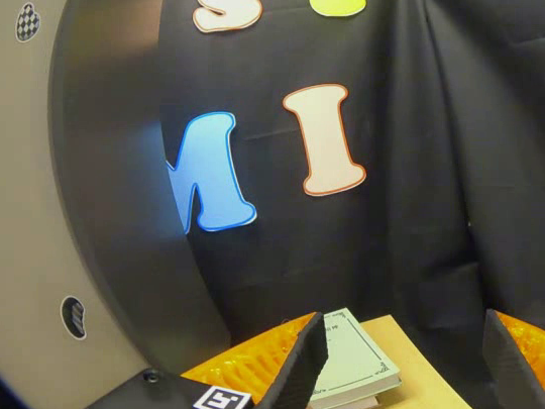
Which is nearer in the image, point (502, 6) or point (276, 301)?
point (502, 6)

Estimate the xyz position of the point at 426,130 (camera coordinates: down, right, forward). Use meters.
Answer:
(-0.208, 0.369, 0.704)

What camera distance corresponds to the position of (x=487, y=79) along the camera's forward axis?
51.3cm

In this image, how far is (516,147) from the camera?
480 mm

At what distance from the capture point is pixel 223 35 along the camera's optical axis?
0.76 m

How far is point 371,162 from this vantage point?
801 millimetres

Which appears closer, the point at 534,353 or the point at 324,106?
the point at 534,353

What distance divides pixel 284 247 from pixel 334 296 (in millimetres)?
209

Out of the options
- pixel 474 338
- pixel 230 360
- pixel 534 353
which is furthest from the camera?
pixel 474 338

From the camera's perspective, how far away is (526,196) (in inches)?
18.70

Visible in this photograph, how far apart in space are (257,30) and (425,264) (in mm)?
851

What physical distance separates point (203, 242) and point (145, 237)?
332 millimetres

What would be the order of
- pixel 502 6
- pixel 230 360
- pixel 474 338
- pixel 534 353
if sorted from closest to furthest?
1. pixel 534 353
2. pixel 230 360
3. pixel 502 6
4. pixel 474 338

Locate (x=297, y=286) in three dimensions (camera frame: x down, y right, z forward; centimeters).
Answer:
(24.2, 5.4, 83.2)

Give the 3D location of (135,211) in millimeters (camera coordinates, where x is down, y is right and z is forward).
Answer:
(14, -208, 450)

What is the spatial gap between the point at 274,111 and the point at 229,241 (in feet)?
1.24

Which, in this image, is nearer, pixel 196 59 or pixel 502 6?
pixel 502 6

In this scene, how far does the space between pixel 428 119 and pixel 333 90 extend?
0.26 m

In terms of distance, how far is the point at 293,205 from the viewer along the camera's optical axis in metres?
0.81

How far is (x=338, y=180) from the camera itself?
80.5cm

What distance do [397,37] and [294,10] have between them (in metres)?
0.31

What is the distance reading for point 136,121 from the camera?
484 millimetres

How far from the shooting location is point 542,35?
1.202 feet
